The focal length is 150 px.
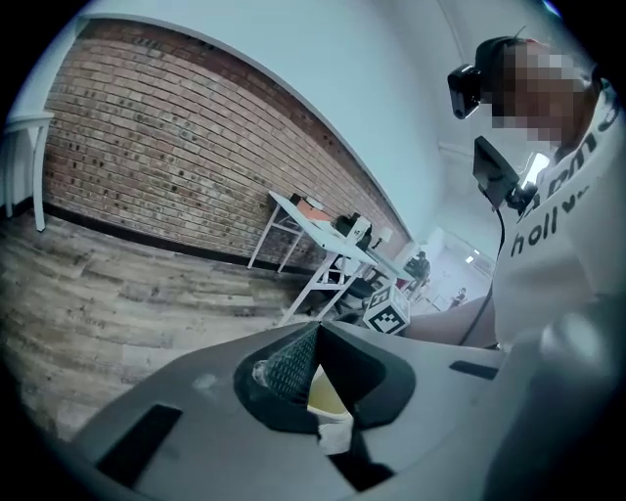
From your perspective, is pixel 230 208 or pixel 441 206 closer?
pixel 230 208

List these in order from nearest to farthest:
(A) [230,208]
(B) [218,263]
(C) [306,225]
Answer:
(C) [306,225] → (A) [230,208] → (B) [218,263]

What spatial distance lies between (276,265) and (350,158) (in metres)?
1.35

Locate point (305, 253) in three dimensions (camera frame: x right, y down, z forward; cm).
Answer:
(-13.1, 3.6, 171.9)

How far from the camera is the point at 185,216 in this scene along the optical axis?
2.795 feet

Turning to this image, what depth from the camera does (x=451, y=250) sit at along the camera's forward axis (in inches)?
161.40

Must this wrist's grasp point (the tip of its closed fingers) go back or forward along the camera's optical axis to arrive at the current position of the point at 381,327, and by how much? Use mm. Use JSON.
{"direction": "forward", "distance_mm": 138}

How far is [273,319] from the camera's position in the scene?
40.39 inches

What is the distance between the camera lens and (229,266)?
1.21 meters

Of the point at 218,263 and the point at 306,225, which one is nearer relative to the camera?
the point at 306,225

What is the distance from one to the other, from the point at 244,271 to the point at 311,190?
973 mm

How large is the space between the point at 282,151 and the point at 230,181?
0.44 m

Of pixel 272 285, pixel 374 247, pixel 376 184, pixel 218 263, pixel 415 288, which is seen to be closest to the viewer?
pixel 218 263

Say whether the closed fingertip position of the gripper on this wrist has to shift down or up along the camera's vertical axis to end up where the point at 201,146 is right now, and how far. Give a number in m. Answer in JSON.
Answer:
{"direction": "up", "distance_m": 0.717}

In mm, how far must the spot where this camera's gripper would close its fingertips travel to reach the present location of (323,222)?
766

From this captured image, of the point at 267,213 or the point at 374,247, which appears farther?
the point at 374,247

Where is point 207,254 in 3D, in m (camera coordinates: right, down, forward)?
(-0.924, 0.035, 1.090)

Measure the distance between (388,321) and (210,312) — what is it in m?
0.97

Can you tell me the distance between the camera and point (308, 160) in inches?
44.04

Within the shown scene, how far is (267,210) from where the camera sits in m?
1.19

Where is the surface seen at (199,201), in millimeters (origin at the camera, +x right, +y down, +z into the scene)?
(-834, -353, 857)

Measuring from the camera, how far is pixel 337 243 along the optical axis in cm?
77.6

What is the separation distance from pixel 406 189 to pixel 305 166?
5.137 feet

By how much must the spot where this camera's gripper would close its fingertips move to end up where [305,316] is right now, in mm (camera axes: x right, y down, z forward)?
(-107, 529, 1133)

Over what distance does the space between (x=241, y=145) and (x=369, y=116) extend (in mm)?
1088

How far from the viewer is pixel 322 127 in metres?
1.00

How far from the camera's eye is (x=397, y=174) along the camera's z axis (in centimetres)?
158.9
